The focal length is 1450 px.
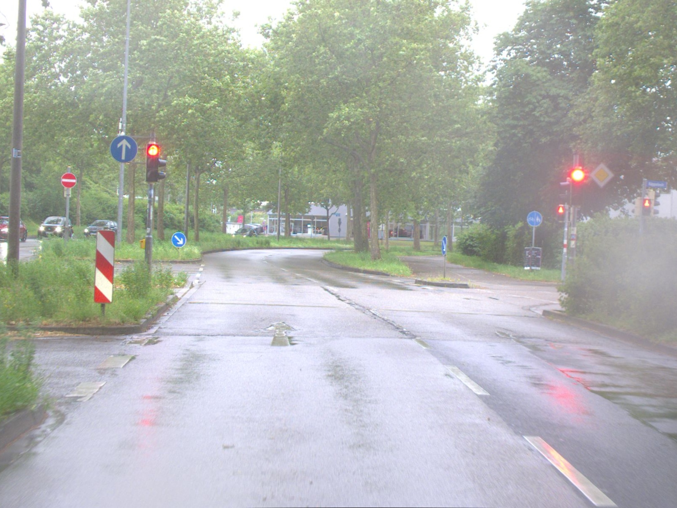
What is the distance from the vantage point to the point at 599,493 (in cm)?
868

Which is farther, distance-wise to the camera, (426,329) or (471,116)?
(471,116)

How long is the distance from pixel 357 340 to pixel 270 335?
4.21 feet

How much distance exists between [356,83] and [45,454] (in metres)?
54.5

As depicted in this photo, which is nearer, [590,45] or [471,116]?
[471,116]

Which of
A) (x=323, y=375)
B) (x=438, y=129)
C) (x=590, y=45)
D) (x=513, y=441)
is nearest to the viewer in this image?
(x=513, y=441)

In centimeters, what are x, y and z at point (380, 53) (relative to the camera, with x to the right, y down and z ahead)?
(192, -923, 6707)

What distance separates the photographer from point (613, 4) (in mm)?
70623

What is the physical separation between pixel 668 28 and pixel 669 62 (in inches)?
49.7

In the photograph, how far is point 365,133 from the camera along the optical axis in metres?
71.6

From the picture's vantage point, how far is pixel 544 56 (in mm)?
70301

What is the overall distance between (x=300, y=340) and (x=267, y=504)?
439 inches

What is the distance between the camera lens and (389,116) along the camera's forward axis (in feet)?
208

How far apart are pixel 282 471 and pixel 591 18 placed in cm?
6175

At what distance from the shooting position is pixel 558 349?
63.9 feet

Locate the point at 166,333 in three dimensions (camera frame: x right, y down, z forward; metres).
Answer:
(-2.40, 1.10, 20.21)

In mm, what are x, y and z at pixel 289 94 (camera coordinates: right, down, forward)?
(-2312, -7441, 68143)

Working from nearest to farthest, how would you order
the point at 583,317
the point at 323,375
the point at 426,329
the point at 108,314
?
the point at 323,375
the point at 108,314
the point at 426,329
the point at 583,317

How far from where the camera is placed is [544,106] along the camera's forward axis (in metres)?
68.3

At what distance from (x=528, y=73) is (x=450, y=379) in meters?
53.4

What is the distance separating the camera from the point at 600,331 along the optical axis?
78.8 ft

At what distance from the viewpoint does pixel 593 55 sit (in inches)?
2695

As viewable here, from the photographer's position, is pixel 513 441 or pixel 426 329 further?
pixel 426 329
